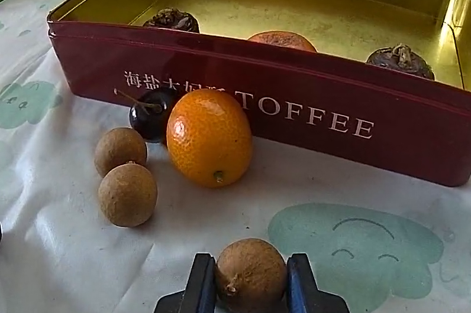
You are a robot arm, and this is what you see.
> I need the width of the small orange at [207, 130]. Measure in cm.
3.4 cm
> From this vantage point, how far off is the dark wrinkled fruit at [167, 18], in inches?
7.8 in
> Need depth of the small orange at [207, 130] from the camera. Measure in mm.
135 mm
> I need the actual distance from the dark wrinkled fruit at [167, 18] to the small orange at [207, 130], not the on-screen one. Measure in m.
0.104 m
